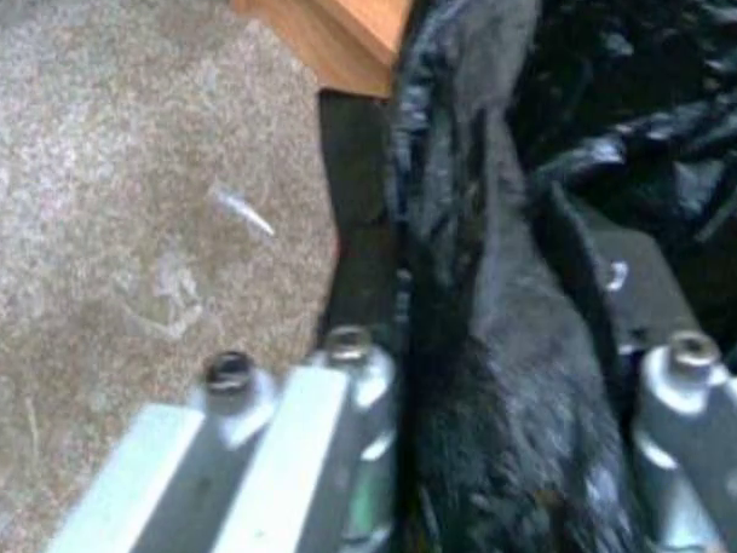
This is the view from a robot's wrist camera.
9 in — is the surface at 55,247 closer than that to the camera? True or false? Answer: false
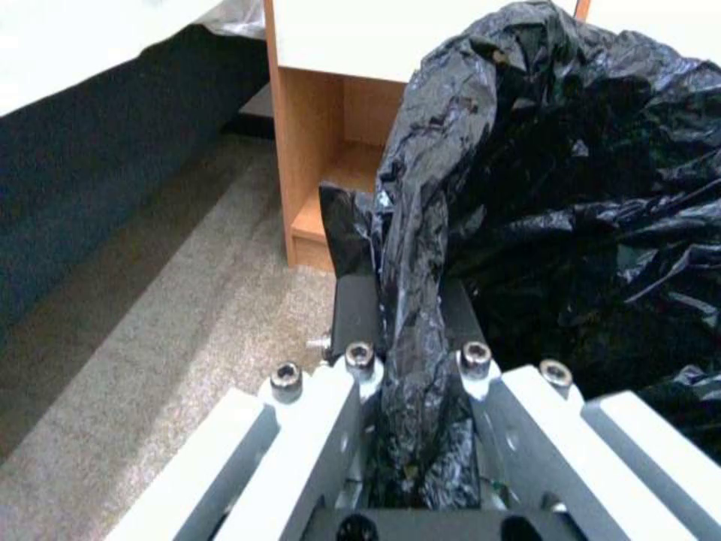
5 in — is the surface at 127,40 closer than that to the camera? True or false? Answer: false
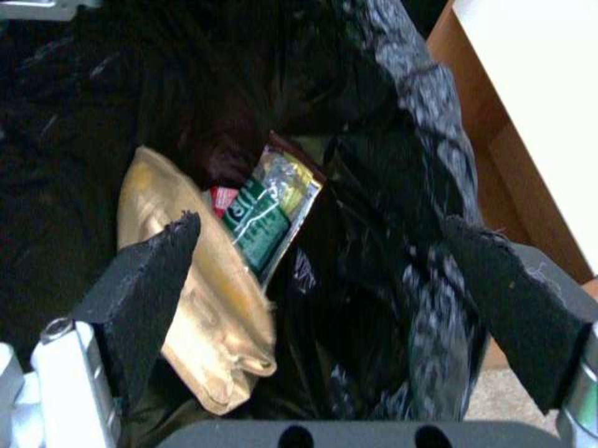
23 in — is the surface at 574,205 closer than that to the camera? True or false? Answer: true
